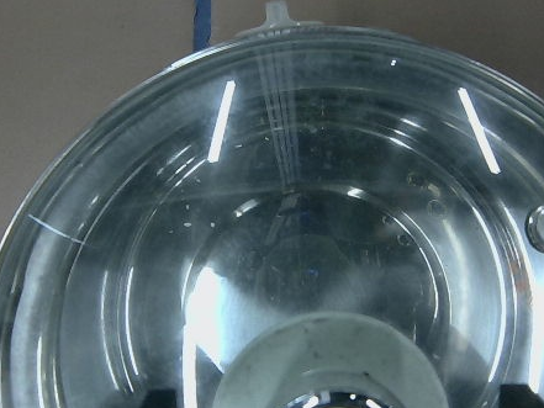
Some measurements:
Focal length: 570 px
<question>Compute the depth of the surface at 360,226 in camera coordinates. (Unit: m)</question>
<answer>0.291</answer>
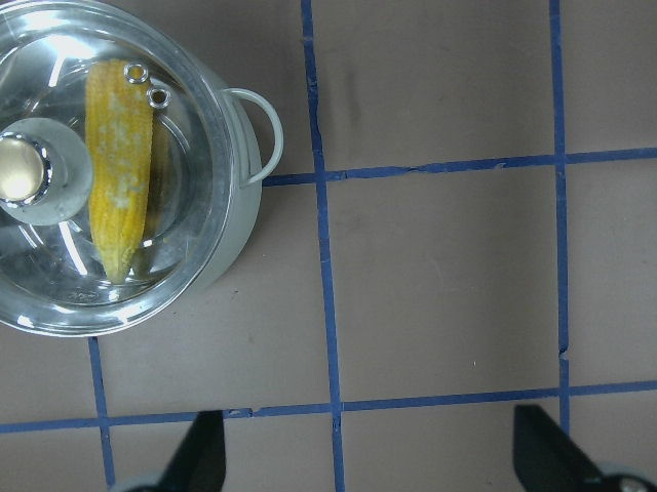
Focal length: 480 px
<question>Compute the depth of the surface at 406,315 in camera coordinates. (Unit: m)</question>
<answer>0.484</answer>
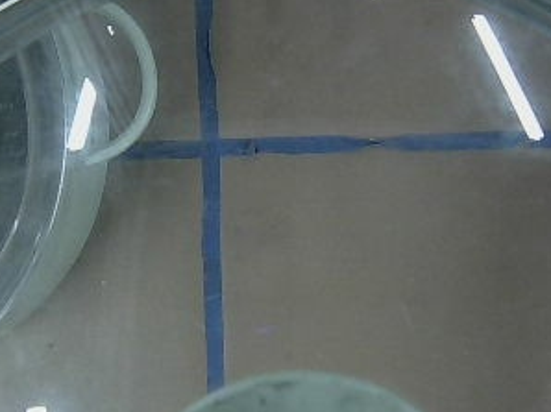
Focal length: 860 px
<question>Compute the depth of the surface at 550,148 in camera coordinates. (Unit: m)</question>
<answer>0.492</answer>
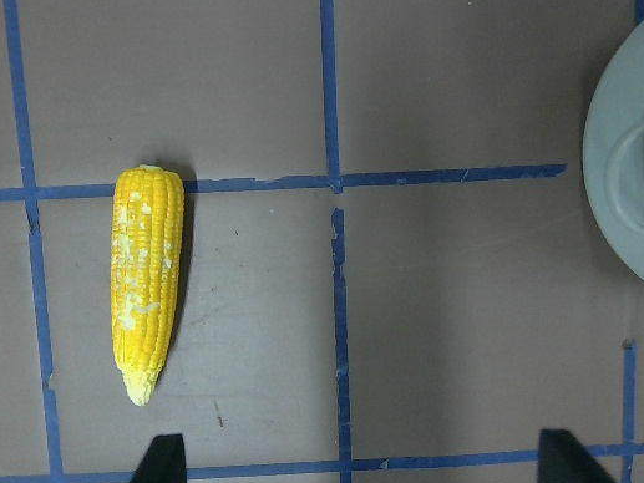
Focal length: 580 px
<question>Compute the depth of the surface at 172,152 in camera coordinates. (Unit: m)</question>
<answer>0.447</answer>
